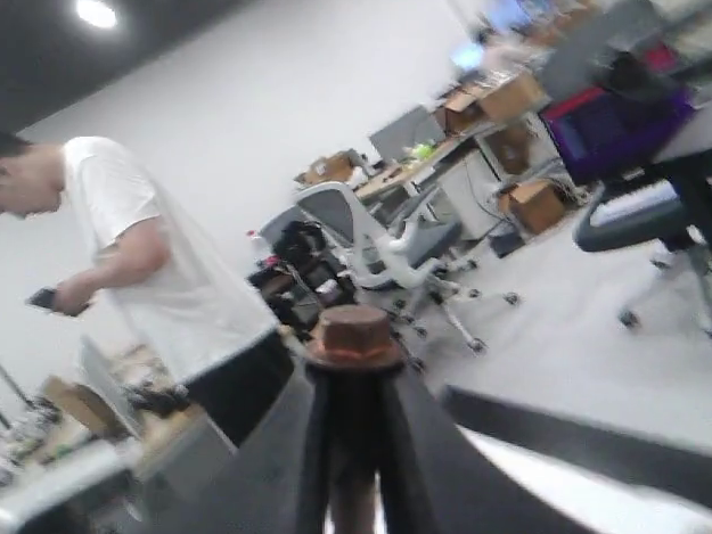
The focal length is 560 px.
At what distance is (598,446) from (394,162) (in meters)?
3.888

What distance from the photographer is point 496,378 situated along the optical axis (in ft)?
8.125

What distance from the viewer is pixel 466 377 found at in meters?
2.636

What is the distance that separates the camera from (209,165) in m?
4.344

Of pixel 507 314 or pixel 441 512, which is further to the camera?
pixel 507 314

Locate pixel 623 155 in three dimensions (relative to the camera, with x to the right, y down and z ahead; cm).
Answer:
(101.5, -42.4, 211.7)

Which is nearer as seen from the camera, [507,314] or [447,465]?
[447,465]

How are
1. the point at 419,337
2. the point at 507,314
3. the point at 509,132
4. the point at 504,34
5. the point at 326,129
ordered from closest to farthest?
the point at 507,314, the point at 419,337, the point at 509,132, the point at 326,129, the point at 504,34

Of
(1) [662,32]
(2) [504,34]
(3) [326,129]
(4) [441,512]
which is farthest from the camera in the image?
(2) [504,34]

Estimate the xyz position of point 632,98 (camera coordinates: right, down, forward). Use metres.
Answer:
(0.996, -0.607, 2.002)

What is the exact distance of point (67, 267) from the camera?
12.403 feet

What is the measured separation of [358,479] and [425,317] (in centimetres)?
340.4

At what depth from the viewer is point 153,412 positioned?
82.72 inches

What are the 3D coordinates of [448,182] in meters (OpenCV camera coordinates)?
(0.647, -0.591, 3.886)

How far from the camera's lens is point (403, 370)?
0.354 ft

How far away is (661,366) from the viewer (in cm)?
194.2

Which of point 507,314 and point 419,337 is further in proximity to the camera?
point 419,337

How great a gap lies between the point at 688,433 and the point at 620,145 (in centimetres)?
105.9

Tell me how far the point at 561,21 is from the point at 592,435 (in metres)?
4.762

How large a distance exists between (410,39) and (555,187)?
2.415 meters

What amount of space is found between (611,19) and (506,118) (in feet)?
4.422

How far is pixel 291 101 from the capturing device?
4.685m

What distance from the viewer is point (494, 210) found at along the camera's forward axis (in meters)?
3.996
